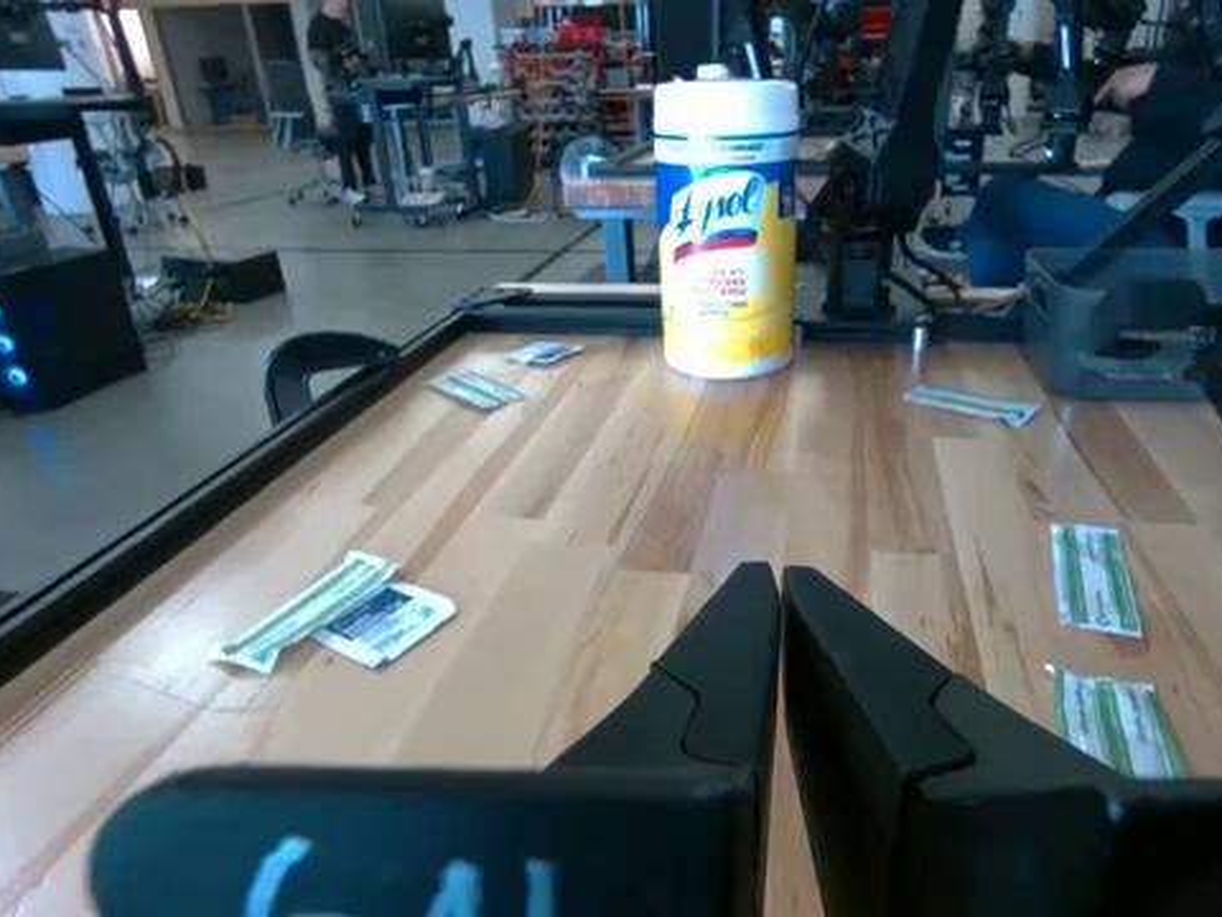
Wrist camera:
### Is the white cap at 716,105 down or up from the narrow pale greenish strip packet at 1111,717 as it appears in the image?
up

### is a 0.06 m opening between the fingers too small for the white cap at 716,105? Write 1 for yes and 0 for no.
0

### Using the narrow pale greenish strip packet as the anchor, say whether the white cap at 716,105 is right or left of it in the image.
left

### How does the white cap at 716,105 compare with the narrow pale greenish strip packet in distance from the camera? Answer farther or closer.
farther

